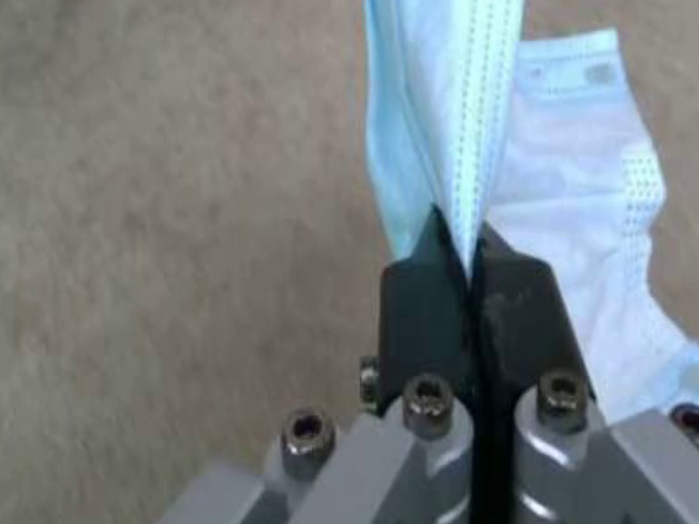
Query: What's the distance to the point at 628,26 from the camera position? Use a full sentence.
Result: The distance between the lens and the point at 628,26 is 13.5 inches.
Query: how far away is the light-blue face mask at 450,38 from the point at 42,109
Use a full sentence.
Result: The vector from the point at 42,109 to the light-blue face mask at 450,38 has a length of 10.0 inches.
Query: Give me the depth of the light-blue face mask at 450,38. Use a full sentence.
Result: From the lens, the light-blue face mask at 450,38 is about 5.0 inches away.
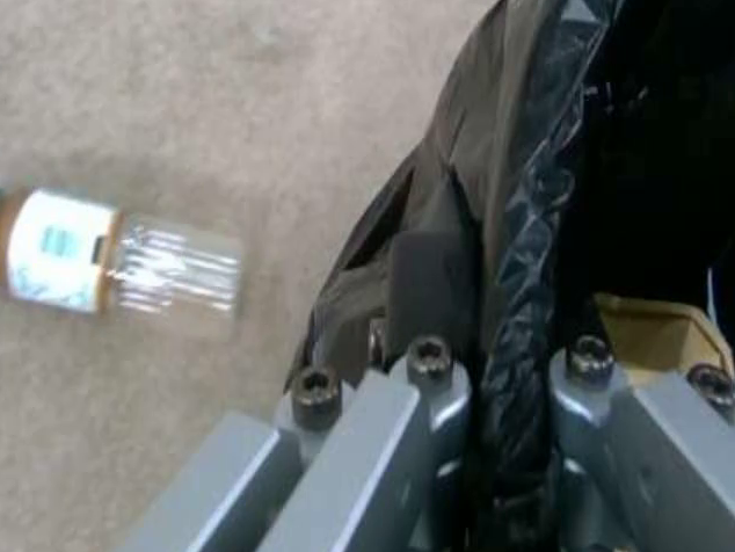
Query: What's the distance to the green-capped bottle at 87,249 from the camera position? Use a full sentence.
Result: The distance between the lens and the green-capped bottle at 87,249 is 13.5 inches.
Query: how far away is the point at 548,109 from the point at 114,225
Use a full sentence.
Result: The vector from the point at 114,225 to the point at 548,109 has a length of 12.5 inches.
Query: Give me the depth of the point at 31,347. Use a full sentence.
Result: From the lens, the point at 31,347 is about 14.4 inches away.
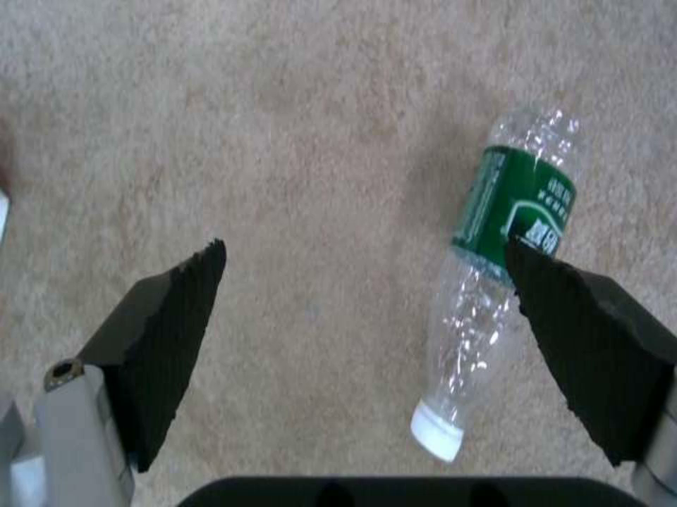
Query: What's the distance to the bottle at 518,205 from the camera position? Use a full sentence.
Result: The distance between the lens and the bottle at 518,205 is 7.9 inches.
Query: how far away is the bottle at 518,205 from the point at 649,386
Use a full sentence.
Result: The vector from the point at 649,386 to the bottle at 518,205 has a length of 5.6 inches.
Query: Give me the depth of the point at 432,258. Use a full sentence.
Result: From the lens, the point at 432,258 is about 10.1 inches away.
